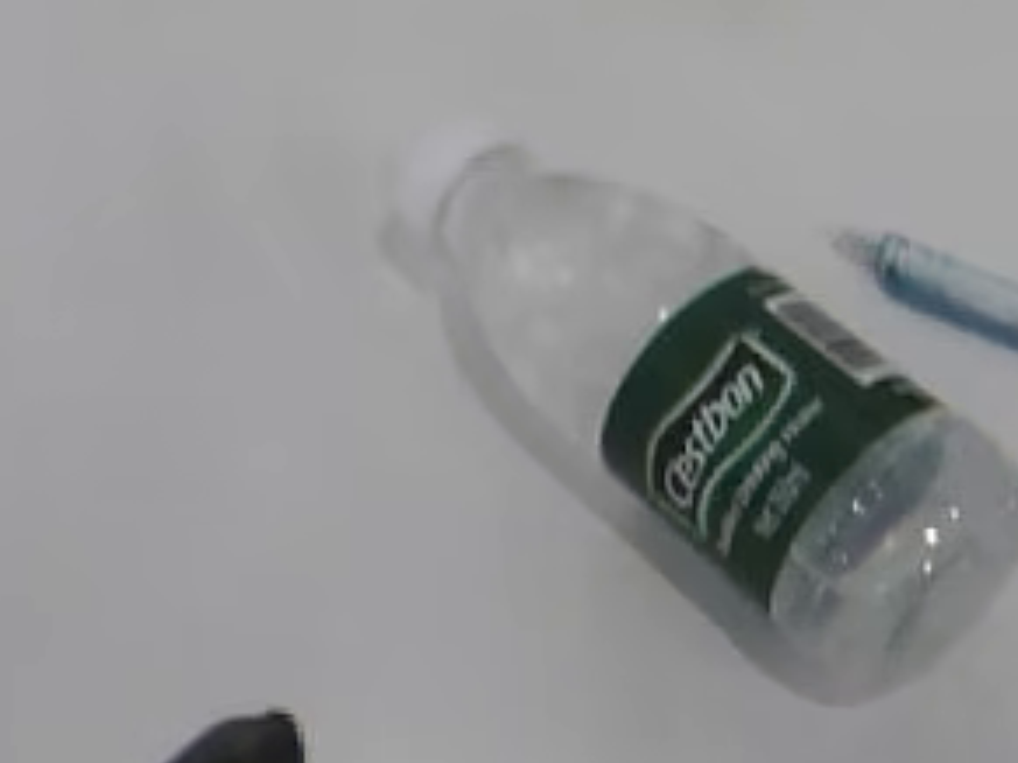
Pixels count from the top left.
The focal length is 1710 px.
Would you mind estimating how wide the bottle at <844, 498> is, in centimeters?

around 6 centimeters

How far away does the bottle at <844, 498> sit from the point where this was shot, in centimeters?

around 34 centimeters

